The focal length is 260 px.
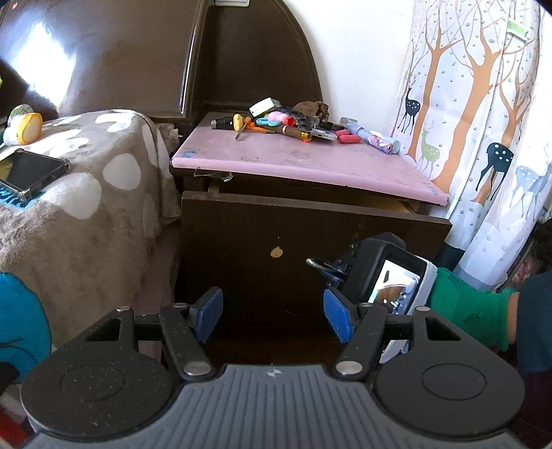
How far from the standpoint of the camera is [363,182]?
1.215ft

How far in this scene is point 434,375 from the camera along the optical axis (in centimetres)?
5.0

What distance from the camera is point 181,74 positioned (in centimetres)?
42.7

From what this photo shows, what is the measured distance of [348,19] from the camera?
1.650ft

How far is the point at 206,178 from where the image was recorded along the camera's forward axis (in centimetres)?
36.6

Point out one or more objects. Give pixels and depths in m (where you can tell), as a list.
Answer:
- spotted brown blanket (86,193): 0.225 m
- handle (314,263)
- dark headboard (138,52): 0.390 m
- phone (31,173)

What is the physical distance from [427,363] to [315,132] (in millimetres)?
480

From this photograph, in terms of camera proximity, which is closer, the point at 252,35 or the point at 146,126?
the point at 146,126

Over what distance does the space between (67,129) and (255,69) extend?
46.9 cm

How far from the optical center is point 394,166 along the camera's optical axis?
0.465m

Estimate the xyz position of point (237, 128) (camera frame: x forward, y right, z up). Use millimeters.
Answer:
(458, -68, 193)

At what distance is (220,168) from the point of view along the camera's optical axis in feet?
1.109

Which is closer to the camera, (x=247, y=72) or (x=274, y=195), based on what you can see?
(x=274, y=195)

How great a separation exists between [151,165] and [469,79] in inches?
23.60

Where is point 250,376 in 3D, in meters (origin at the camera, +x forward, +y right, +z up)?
(0.057, -0.006, -0.036)

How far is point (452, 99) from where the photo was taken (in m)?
0.365

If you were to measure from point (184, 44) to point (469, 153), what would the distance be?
59.5 cm

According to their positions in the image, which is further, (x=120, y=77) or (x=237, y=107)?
(x=237, y=107)
